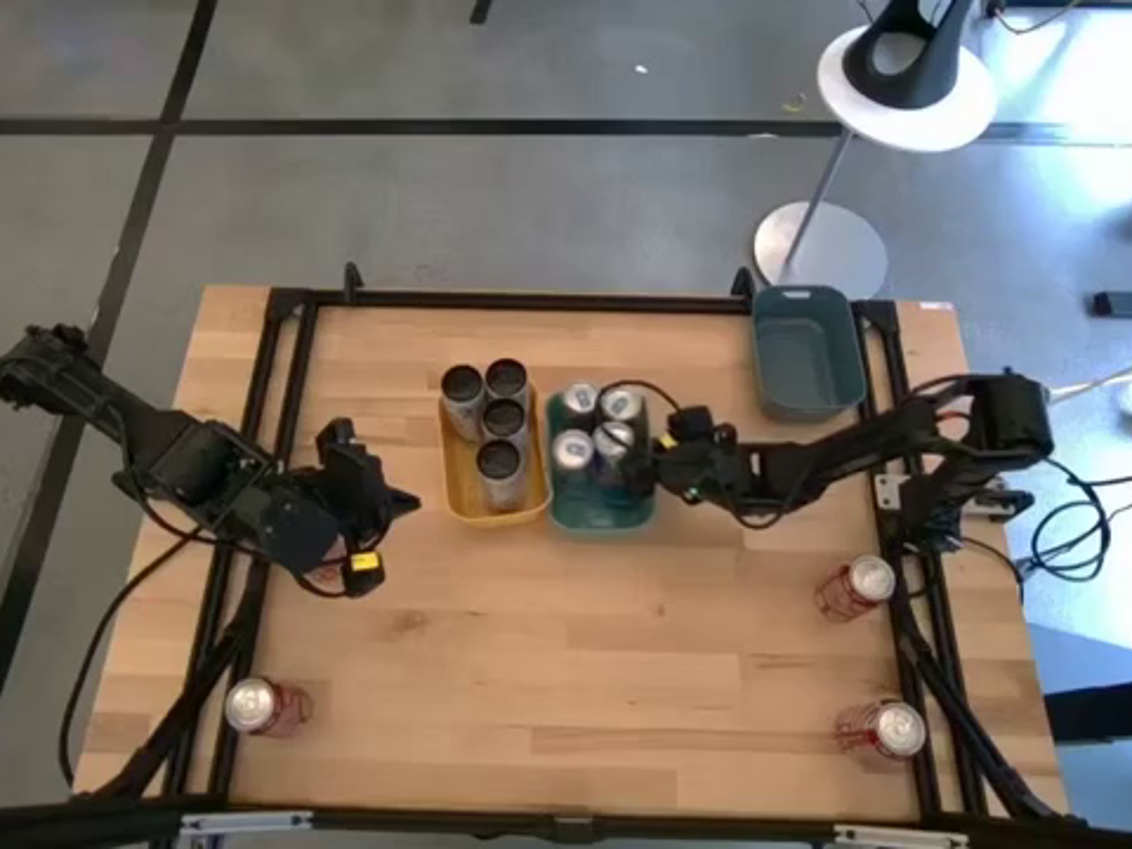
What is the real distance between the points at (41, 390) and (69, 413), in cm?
9.7
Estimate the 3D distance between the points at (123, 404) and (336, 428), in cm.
19.1
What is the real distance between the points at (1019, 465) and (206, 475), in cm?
73.2
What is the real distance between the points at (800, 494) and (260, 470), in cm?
56.4
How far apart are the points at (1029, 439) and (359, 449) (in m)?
0.61
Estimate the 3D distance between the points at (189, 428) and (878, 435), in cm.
64.4
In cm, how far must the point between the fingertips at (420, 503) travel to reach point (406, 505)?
2.7
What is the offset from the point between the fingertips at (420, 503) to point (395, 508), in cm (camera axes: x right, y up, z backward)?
-2.0, -0.1, 3.9
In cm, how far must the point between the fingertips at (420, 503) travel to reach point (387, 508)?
5.4
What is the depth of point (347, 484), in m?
0.70
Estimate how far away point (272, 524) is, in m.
0.61
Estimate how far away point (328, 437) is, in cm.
77.5
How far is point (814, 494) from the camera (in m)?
0.85
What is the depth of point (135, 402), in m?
0.66
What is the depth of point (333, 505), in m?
0.71
